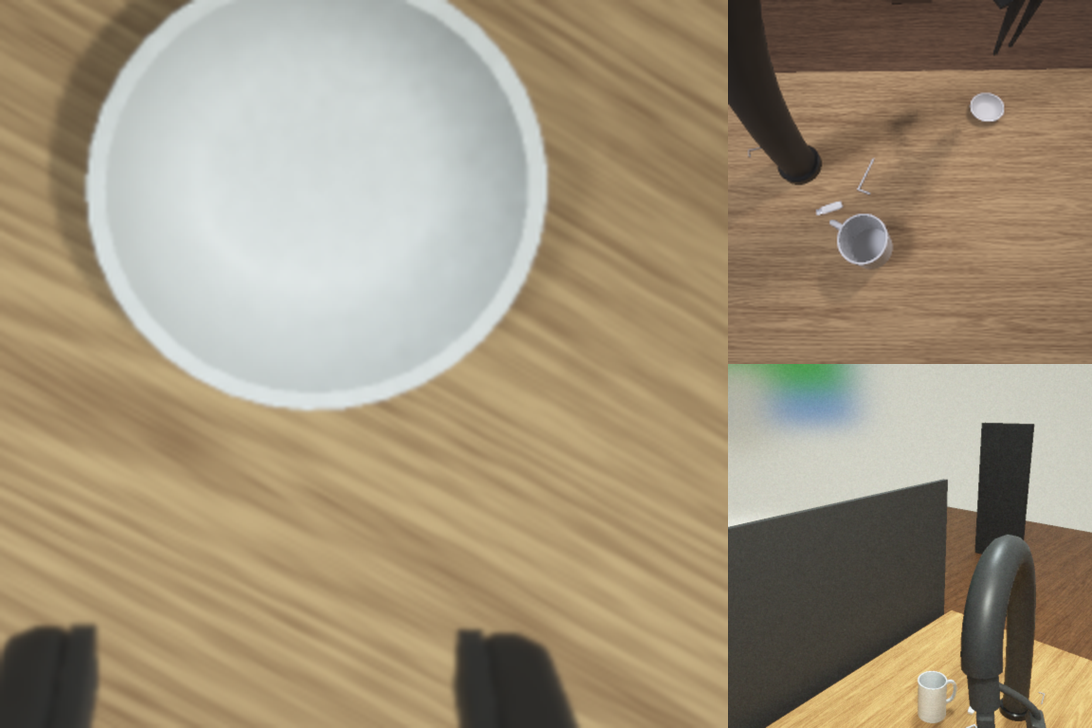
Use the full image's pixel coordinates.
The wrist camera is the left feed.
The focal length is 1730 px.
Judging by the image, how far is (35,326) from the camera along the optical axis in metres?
0.314

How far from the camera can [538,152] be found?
0.288 m

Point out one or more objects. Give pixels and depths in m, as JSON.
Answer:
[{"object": "bowl", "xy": [315, 185], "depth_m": 0.304}]

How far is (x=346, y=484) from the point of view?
0.329 metres

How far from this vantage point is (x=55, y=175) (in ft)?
0.998

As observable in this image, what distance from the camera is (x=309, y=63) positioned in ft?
0.973

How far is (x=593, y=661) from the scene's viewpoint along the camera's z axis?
1.131 ft
